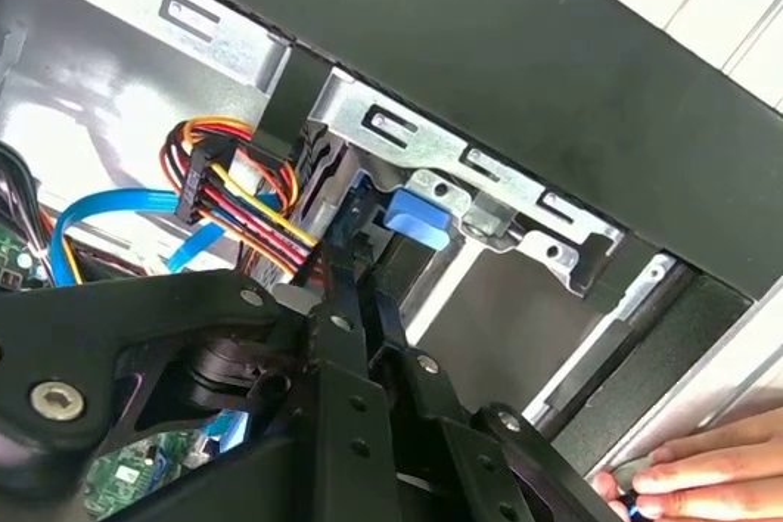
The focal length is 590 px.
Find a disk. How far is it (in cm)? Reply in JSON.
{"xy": [416, 211], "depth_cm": 14.8}
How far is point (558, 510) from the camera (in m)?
0.10
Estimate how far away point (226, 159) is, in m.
0.16
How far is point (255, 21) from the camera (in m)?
0.12
